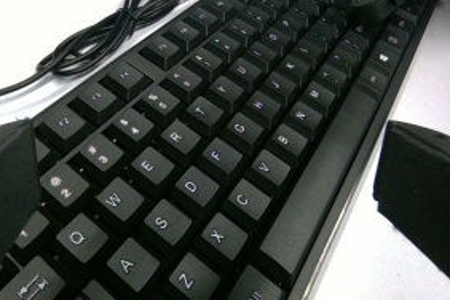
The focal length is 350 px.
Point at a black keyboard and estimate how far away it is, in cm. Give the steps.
Location: (205, 146)
Edges: (94, 75), (352, 191)
Size in pixels = sqrt((352 - 94)**2 + (191 - 75)**2) = 283 px
Real size ~ 13.0 cm
Distance = focal length * real size / size in pixels = 350 * 13.0 / 283 = 16.1 cm
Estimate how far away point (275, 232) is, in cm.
13.2
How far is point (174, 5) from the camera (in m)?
0.247
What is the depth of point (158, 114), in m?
0.158
